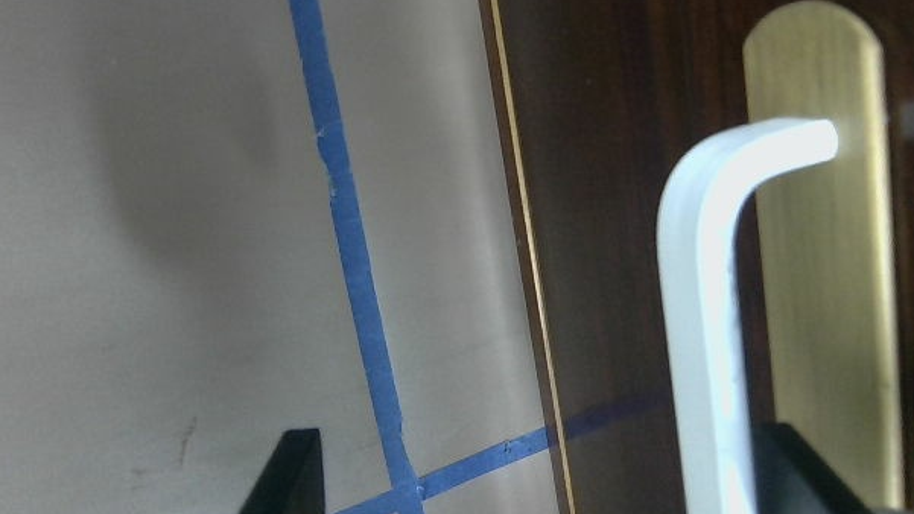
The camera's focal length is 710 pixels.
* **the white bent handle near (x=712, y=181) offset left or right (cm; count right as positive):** +2.8
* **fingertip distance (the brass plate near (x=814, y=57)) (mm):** 100
